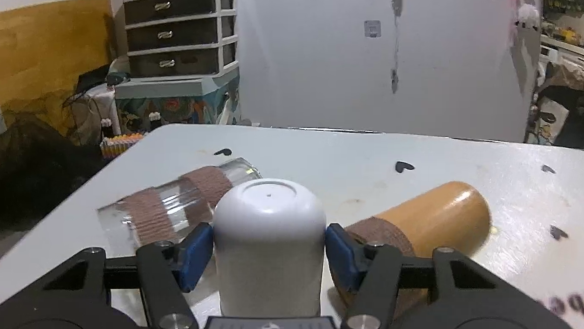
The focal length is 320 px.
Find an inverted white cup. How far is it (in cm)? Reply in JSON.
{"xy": [269, 241], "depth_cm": 12.0}
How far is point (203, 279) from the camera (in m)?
0.245
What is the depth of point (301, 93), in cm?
109.9
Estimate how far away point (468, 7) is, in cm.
81.9
